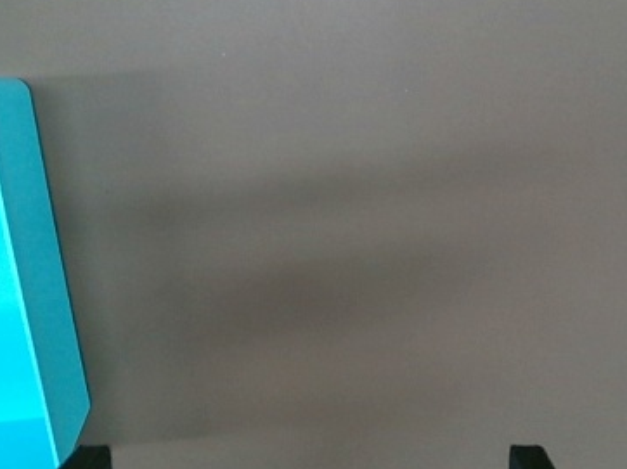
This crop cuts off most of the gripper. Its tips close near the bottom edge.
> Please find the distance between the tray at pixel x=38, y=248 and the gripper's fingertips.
Distance is 42.9 centimeters.
